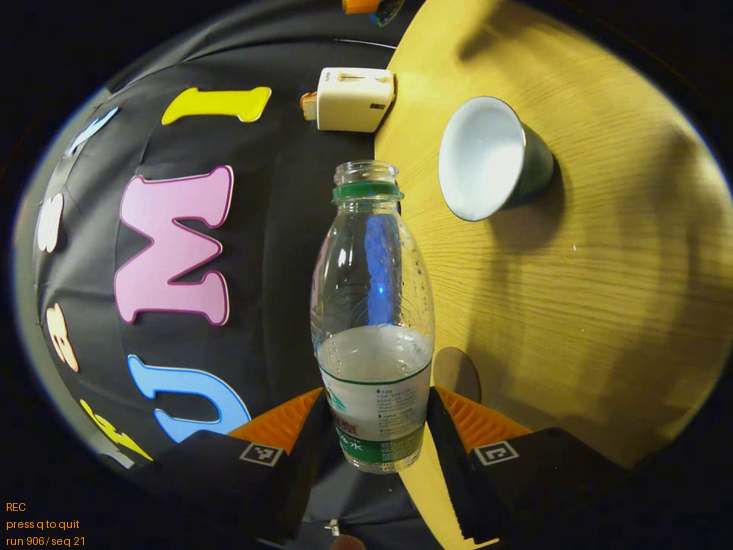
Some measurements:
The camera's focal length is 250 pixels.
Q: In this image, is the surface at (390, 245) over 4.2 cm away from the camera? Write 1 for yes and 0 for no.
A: 1
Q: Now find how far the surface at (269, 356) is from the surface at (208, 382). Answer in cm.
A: Approximately 17.1 cm.
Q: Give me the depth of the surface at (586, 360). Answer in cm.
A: Approximately 7.6 cm.
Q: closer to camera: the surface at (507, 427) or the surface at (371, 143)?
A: The surface at (507, 427).
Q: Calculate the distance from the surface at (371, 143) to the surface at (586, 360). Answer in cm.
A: Approximately 66.5 cm.
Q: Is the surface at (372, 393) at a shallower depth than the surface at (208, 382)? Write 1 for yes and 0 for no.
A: 1
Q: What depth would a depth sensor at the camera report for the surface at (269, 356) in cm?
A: Approximately 47.8 cm.
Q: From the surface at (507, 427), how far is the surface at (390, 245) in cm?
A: Approximately 10.4 cm.
